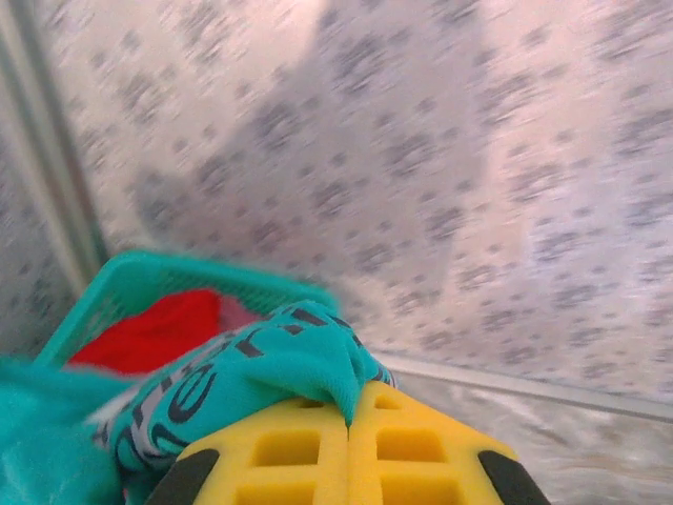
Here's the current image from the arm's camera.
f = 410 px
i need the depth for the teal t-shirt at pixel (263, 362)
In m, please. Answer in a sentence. It's about 0.080 m away.
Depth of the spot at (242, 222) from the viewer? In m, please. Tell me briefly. Estimated at 0.433 m.
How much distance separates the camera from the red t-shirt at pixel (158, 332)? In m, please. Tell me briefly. Estimated at 0.423 m.
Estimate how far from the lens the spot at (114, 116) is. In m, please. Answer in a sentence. Its depth is about 0.359 m.
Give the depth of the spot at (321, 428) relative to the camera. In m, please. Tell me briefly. Somewhere near 0.070 m.
